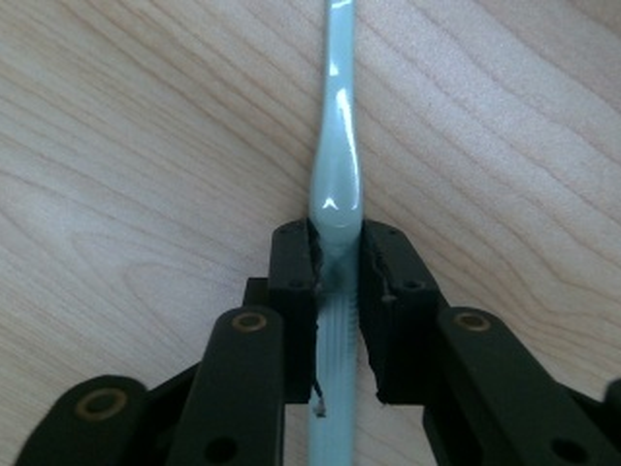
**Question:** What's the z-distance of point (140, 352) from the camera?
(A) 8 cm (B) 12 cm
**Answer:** (B) 12 cm

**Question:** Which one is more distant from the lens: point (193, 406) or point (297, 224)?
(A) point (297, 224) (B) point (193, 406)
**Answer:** (A) point (297, 224)

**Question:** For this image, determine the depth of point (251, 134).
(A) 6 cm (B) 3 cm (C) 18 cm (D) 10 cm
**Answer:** (D) 10 cm

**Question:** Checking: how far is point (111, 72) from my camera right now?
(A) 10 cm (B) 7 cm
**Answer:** (A) 10 cm

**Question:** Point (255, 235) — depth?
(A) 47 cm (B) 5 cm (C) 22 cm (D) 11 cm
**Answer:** (D) 11 cm

